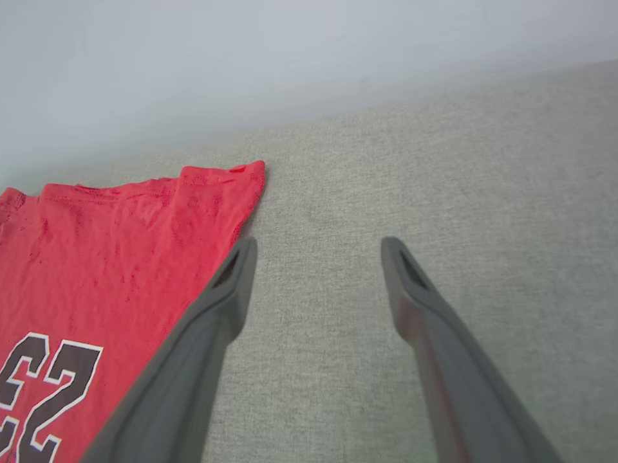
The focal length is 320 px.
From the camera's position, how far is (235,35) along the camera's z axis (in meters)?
0.371

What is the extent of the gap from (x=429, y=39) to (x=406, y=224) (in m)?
0.288

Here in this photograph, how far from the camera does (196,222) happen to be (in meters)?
0.251

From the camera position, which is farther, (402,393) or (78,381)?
(78,381)

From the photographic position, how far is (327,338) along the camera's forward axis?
180 millimetres

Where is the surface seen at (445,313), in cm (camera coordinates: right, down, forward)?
(3.4, 2.0, 7.7)

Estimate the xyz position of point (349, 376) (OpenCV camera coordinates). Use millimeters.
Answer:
(22, 78, 168)

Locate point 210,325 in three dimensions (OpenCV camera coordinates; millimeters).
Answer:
(-24, 22, 75)

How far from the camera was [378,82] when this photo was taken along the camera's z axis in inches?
16.46

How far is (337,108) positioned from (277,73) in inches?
3.87

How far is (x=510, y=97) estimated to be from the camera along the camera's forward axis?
0.240m

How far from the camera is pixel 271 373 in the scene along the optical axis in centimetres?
18.0

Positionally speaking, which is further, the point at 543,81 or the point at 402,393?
the point at 543,81

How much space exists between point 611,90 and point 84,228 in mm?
453

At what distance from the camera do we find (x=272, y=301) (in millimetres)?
200

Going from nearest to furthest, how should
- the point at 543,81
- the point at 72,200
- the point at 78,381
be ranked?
the point at 78,381 → the point at 543,81 → the point at 72,200

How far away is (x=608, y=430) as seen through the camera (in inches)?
5.17

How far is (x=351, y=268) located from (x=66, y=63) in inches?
18.73

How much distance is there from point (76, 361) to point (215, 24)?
36.6 centimetres

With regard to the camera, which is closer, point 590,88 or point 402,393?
point 402,393

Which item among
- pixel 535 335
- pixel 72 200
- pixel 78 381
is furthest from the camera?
pixel 72 200

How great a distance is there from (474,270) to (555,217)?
6.0 cm

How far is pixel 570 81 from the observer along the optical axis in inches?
9.36
